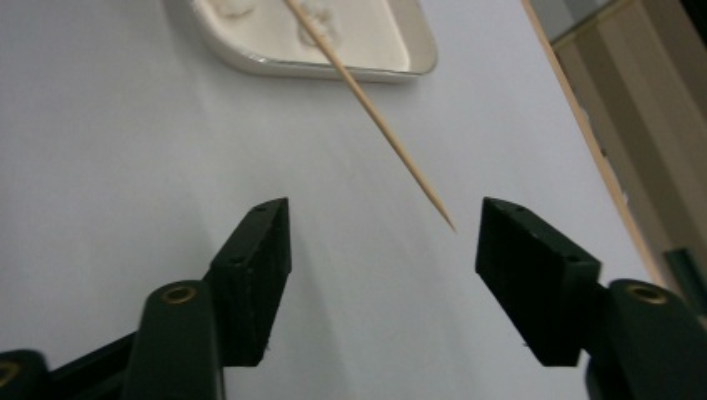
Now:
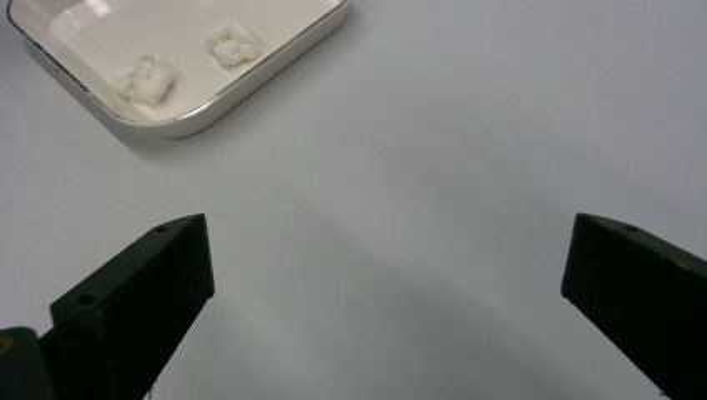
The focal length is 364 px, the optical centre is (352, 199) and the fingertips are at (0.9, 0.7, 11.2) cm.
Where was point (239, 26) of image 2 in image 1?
[338, 22]
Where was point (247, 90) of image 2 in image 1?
[305, 75]
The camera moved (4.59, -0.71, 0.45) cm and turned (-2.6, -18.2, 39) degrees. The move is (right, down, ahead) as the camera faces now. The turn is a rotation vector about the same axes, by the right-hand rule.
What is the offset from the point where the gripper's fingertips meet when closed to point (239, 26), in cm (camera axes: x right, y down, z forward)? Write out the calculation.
In image 1: (338, 22)
Lens distortion: small
With the camera's turn undone = (338, 22) rotated by (2.6, 18.2, -39) degrees = (331, 16)
Disparity in x = 331 - 239 = 92 px
Pixels from centre = 331 - 352 = -21 px
Depth = (focal length * move right - pixels from centre * move ahead) / disparity = (364 * 4.59 - (-21) * 0.45) / 92 = (1670.76 - (-9.45)) / 92 = 1680.21 / 92 = 18.3 cm
Right of the camera: about -5.8 cm
Down from the camera: about -8.8 cm
From the fingertips = (right, down, depth) - fingertips = (-5.8, -8.8, 18.3) - (0.9, 0.7, 11.2) = (-6.7, -9.5, 7.1) cm
Is that point where the fingertips would close? no
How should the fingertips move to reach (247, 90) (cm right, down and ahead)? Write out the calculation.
In image 1: (305, 75)
Lens distortion: small
With the camera's turn undone = (305, 75) rotated by (2.6, 18.2, -39) degrees = (340, 80)
Disparity in x = 340 - 247 = 93 px
Pixels from centre = 340 - 352 = -12 px
Depth = (focal length * move right - pixels from centre * move ahead) / disparity = (364 * 4.59 - (-12) * 0.45) / 93 = (1670.76 - (-5.4)) / 93 = 1676.16 / 93 = 18.0 cm
Right of the camera = (x - centre x) * depth / focal length = (247 - 352) * 18.0 / 364 = -5.2 cm
Down from the camera = (y - centre y) * depth / focal length = (90 - 199) * 18.0 / 364 = -5.4 cm
From the fingertips = (right, down, depth) - fingertips = (-5.2, -5.4, 18.0) - (0.9, 0.7, 11.2) = (-6.1, -6.1, 6.8) cm
Is that point where the fingertips would close? no
